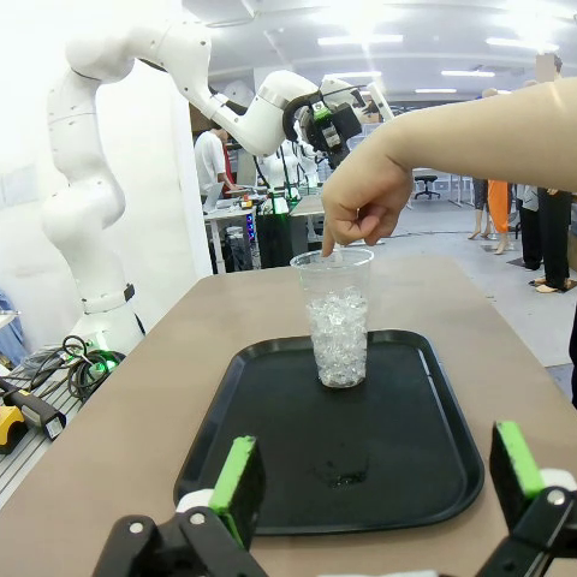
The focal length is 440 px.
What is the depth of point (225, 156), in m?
4.08
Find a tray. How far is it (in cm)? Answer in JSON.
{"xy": [440, 482], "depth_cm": 32.0}
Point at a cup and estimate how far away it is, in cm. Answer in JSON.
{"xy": [338, 319], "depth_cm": 43.7}
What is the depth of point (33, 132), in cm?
171.5
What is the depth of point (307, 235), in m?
3.68
